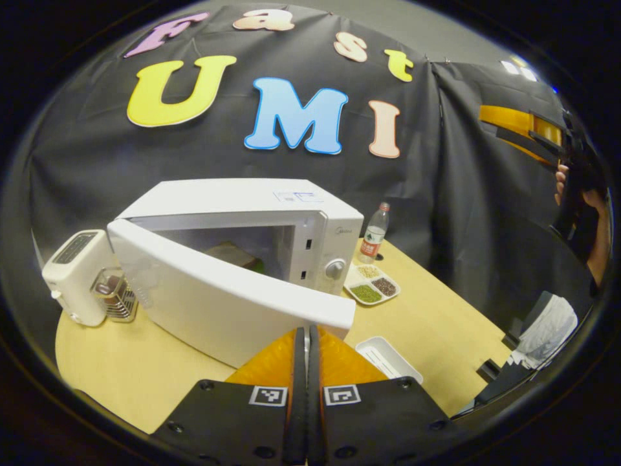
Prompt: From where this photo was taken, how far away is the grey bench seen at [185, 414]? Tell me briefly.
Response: I can't tell, because I don't see any grey bench.

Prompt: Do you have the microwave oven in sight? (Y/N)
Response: Y

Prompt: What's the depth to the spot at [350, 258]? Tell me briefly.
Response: I'd say 43.0 cm.

